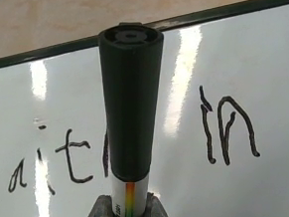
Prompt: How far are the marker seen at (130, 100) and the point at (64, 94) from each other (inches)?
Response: Approximately 5.6 inches.

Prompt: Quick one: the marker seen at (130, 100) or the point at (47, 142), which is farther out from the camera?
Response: The more distant is the point at (47, 142).

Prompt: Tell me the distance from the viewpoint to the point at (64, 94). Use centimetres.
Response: The point at (64, 94) sits about 22.1 centimetres away.

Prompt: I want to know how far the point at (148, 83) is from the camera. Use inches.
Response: Approximately 3.3 inches.

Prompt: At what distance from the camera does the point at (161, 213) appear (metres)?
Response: Depth: 0.123 metres.

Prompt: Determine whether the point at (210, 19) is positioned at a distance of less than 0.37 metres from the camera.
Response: yes

